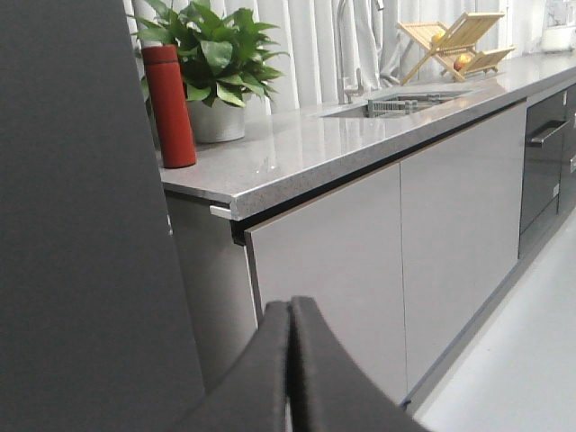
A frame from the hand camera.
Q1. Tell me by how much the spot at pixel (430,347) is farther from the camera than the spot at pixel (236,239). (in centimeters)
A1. About 58.9 cm.

